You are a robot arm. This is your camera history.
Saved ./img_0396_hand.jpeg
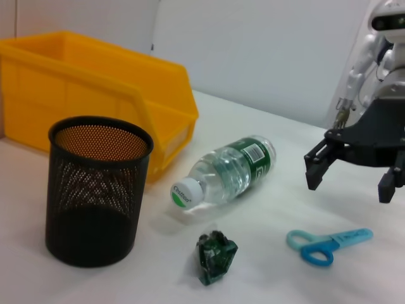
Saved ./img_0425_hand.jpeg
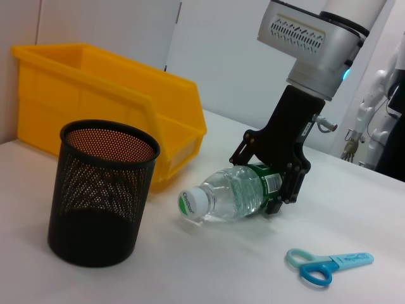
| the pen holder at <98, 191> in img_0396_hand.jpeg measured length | 13.0 centimetres |
